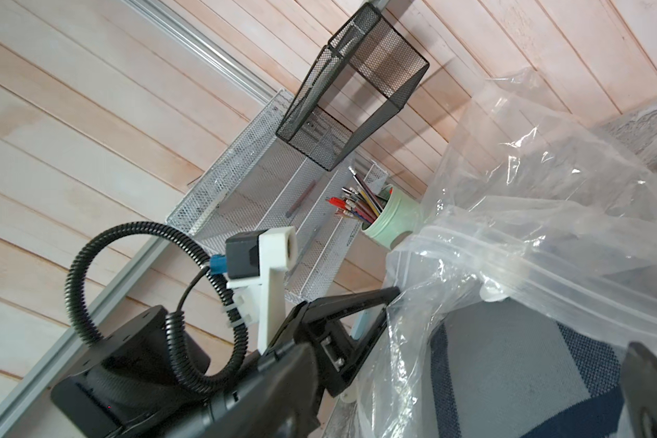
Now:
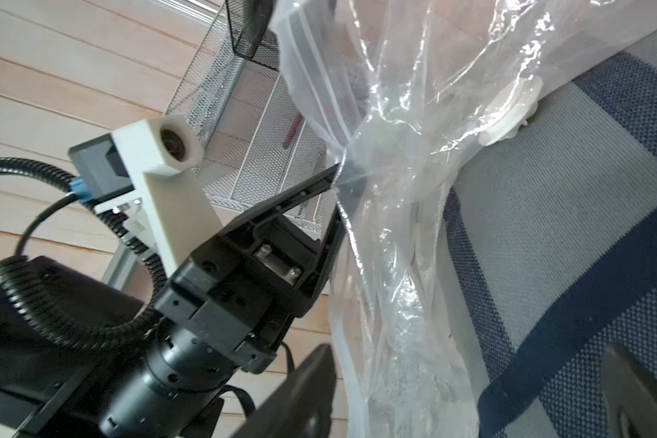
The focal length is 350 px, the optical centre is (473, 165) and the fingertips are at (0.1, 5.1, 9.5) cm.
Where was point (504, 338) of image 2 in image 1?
out of view
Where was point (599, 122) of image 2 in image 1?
[552, 331]
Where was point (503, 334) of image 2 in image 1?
out of view
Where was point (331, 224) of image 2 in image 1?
[373, 330]
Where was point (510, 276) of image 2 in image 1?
[476, 418]
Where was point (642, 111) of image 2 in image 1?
[577, 336]
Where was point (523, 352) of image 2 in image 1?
out of view
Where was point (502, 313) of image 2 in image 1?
out of view
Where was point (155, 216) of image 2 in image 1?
[266, 299]
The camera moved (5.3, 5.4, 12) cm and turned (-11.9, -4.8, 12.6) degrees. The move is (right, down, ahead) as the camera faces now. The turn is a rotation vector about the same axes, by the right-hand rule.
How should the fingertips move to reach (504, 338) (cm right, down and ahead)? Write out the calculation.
Match in image 1: out of view, so can't triangulate
Estimated depth ≈ 20.9 cm
Right of the camera ≈ 1.9 cm
Down from the camera ≈ 9.7 cm
Offset = (right, down, depth) - fingertips = (1.9, 9.7, 20.9) - (0.1, 5.1, 9.5) = (1.8, 4.6, 11.4) cm
Between the fingers? no
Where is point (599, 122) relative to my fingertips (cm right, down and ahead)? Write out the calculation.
Match in image 1: (552, 331)
Lens distortion: small, but non-square pixels can throw off triangulation
Estimated depth ≈ 17.4 cm
Right of the camera = (x - centre x) * depth / focal length = (599 - 473) * 17.4 / 350 = 6.3 cm
Down from the camera = (y - centre y) * depth / focal length = (122 - 165) * 17.4 / 350 = -2.1 cm
Offset = (right, down, depth) - fingertips = (6.3, -2.1, 17.4) - (0.1, 5.1, 9.5) = (6.2, -7.2, 7.9) cm
Between the fingers? no
